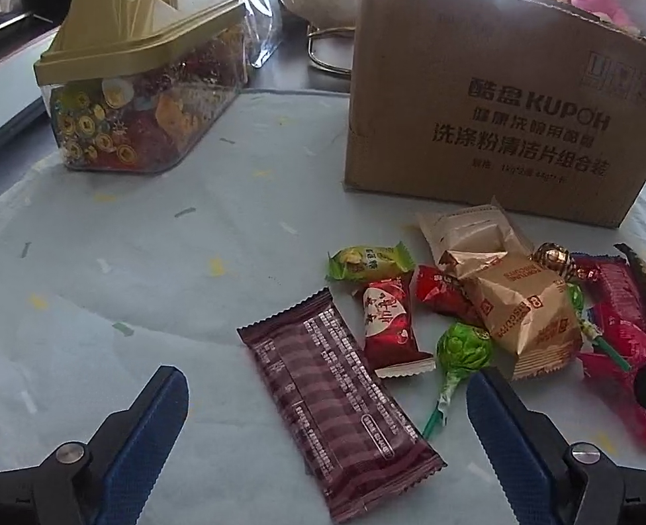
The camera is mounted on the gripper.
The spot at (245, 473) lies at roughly 14 centimetres from the camera.
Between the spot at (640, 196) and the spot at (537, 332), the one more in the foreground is the spot at (537, 332).
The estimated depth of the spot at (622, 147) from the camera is 22 centimetres.
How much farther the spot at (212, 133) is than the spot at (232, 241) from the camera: 10 centimetres.
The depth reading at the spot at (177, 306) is 20 centimetres.
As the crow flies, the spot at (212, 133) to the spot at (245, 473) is 28 centimetres.
